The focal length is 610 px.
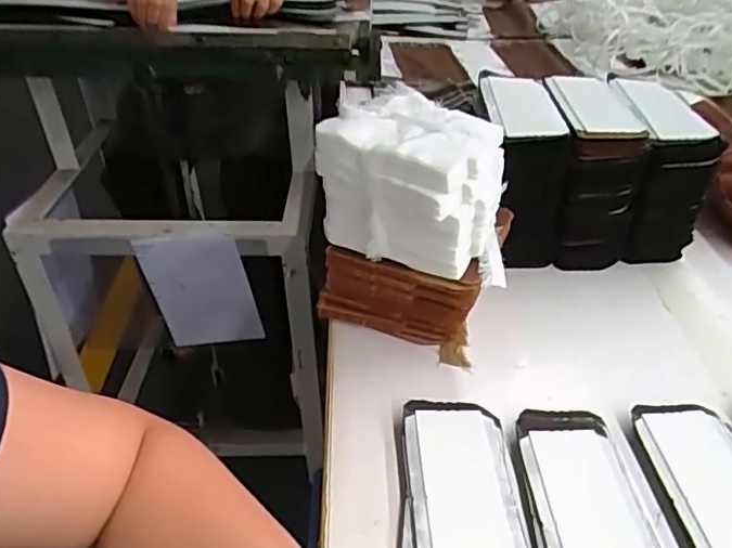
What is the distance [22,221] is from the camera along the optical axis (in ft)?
2.950

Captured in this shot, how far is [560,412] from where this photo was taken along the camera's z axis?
0.492 meters

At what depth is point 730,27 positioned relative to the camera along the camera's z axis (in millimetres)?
1101

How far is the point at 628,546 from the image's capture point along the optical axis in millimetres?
386

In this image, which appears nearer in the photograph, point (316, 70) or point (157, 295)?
point (316, 70)

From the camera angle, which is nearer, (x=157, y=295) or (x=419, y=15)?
(x=157, y=295)

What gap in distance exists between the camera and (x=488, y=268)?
508 mm

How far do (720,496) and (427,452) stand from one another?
0.677 ft

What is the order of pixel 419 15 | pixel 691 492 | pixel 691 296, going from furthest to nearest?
pixel 419 15 → pixel 691 296 → pixel 691 492

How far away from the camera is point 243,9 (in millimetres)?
874

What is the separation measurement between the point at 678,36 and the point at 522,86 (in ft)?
2.117

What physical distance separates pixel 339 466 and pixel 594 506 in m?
0.182

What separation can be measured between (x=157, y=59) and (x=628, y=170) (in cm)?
58.4

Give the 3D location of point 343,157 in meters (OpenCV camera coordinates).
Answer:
(-0.017, -0.088, 0.469)

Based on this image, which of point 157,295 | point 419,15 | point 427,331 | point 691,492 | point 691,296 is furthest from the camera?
point 419,15

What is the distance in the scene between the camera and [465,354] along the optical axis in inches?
21.25

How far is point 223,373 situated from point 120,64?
694 mm

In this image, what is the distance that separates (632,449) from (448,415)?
0.145 m

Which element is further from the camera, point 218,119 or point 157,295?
point 218,119

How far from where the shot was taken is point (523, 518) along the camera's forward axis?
0.411 metres

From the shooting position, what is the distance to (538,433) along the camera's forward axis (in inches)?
18.02

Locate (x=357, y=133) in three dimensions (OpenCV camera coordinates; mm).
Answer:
(-6, -108, 476)

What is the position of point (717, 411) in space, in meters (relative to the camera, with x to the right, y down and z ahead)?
(0.286, 0.112, 0.481)
